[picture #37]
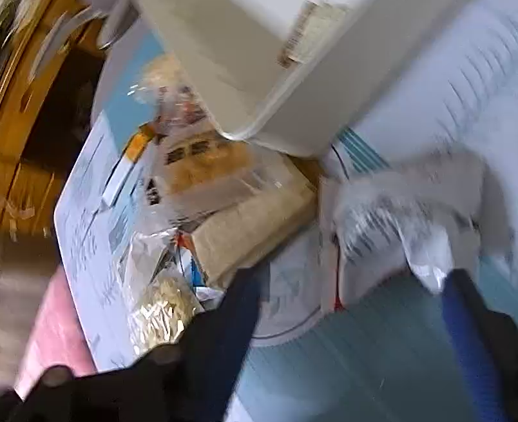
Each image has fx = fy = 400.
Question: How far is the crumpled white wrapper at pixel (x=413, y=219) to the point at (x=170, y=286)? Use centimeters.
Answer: About 24.3 cm.

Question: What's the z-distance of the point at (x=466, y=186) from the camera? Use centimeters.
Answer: About 21.6 cm.

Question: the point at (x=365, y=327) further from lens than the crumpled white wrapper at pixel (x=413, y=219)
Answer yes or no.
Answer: Yes.

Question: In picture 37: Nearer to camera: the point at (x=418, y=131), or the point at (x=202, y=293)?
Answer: The point at (x=418, y=131).

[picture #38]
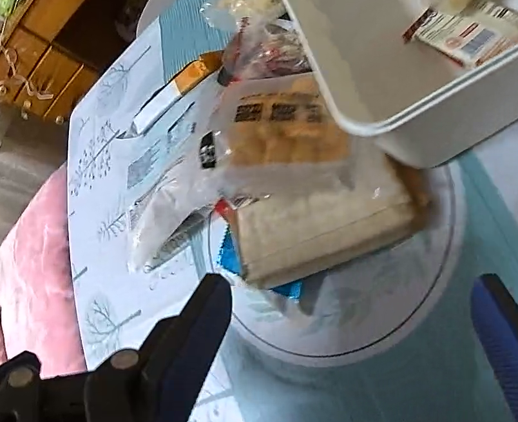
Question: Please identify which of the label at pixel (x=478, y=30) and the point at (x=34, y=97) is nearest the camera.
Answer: The label at pixel (x=478, y=30).

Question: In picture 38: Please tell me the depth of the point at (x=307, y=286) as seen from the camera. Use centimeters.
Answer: About 26.8 cm.

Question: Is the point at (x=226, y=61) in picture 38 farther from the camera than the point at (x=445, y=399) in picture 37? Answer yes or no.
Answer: Yes.

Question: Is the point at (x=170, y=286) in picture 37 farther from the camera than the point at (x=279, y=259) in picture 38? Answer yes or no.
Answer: Yes.

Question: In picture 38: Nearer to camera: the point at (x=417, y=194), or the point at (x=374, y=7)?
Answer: The point at (x=417, y=194).

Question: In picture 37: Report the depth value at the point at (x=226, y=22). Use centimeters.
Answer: About 41.3 cm.

